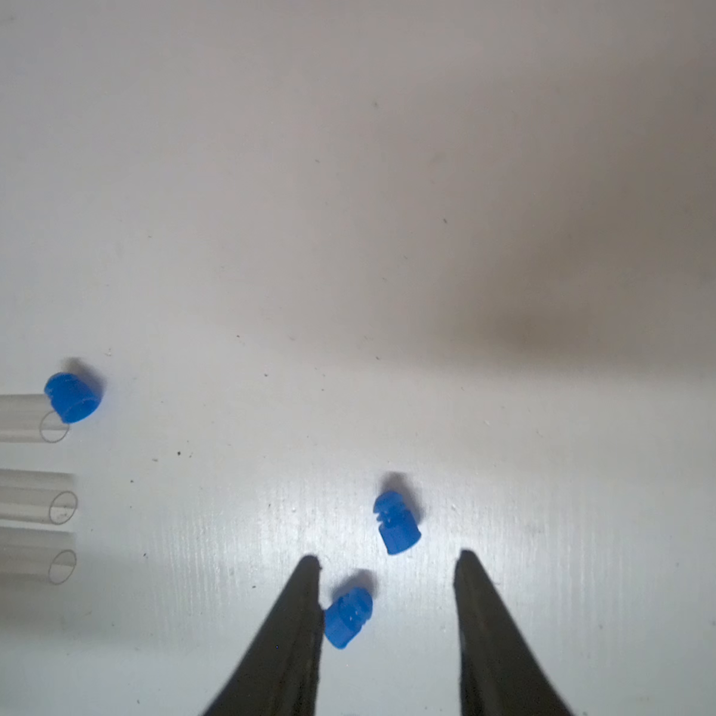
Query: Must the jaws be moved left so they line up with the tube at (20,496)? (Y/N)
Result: Y
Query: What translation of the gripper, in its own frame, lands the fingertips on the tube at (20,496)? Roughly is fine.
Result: 19 centimetres left; 7 centimetres down; 9 centimetres forward
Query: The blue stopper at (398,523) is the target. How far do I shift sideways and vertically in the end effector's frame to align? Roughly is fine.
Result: 1 centimetre to the right; 5 centimetres down
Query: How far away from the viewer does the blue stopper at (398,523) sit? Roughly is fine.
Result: about 17 centimetres
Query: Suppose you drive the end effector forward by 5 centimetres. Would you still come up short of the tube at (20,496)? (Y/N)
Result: Y
